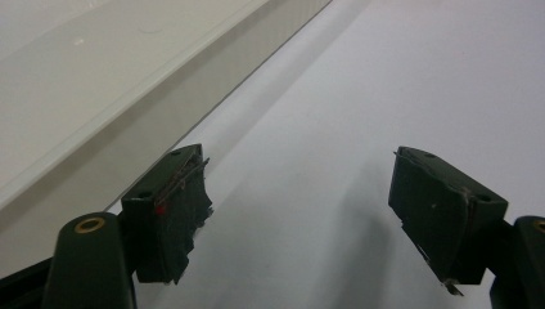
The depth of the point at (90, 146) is 0.088 m.
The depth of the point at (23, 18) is 0.176 m.
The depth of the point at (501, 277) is 0.062 m.
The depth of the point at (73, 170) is 0.087 m.
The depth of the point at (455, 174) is 0.074 m.
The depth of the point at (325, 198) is 0.115 m.
